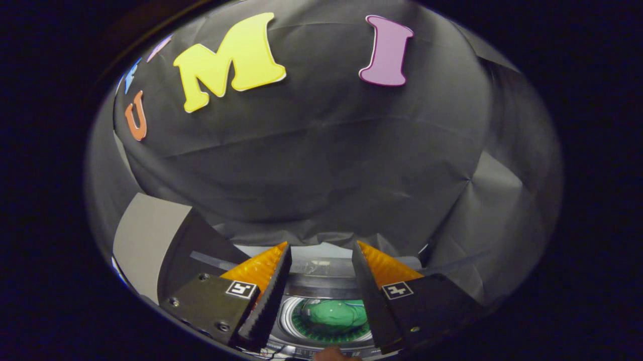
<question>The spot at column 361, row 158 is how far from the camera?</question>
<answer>56.7 cm</answer>
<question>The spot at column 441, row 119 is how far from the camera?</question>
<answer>37.0 cm</answer>
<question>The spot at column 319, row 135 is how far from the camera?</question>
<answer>48.2 cm</answer>
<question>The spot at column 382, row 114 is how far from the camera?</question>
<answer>43.1 cm</answer>
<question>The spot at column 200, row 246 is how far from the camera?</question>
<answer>19.3 cm</answer>
